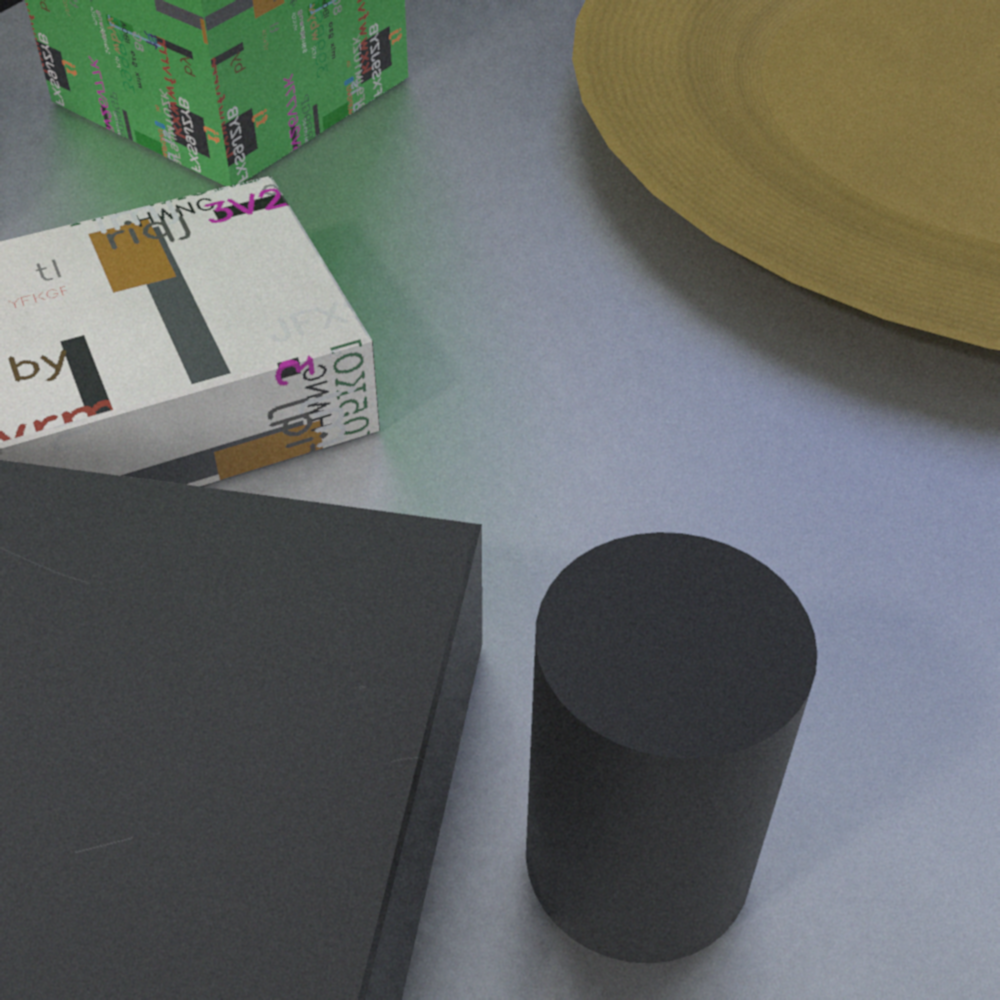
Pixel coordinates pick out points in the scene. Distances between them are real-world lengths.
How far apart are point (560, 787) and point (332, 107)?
9.67 inches

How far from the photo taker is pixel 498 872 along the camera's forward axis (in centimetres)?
22.1

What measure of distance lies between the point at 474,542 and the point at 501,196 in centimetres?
15.7

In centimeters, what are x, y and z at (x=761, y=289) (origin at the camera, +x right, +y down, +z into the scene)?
(6.4, -5.2, 32.8)

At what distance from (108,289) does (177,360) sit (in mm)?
29

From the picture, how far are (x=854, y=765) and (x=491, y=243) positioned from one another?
6.56 inches

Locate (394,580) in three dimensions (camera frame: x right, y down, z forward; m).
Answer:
(-0.017, 0.013, 0.218)

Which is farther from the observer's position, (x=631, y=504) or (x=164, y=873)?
(x=631, y=504)

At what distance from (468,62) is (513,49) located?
0.052 ft

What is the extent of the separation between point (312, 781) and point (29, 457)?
0.102 m

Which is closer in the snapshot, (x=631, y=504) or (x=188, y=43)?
(x=631, y=504)

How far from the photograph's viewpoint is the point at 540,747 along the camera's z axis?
0.188 metres

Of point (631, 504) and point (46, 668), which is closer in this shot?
point (46, 668)

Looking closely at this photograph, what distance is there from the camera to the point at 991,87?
1.267ft

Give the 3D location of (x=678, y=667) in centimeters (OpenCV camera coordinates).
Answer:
(2.4, 2.2, 17.6)

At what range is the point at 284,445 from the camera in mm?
282

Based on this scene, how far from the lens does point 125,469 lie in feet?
0.878

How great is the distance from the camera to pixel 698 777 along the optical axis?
17.0 centimetres

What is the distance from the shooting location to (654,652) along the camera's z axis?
17.8cm

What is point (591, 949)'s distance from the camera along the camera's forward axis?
0.695ft

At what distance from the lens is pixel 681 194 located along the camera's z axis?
331 mm

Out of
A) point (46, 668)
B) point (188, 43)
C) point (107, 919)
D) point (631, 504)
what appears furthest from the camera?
point (188, 43)

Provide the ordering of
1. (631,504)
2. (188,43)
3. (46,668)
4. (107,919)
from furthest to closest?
(188,43) > (631,504) > (46,668) > (107,919)
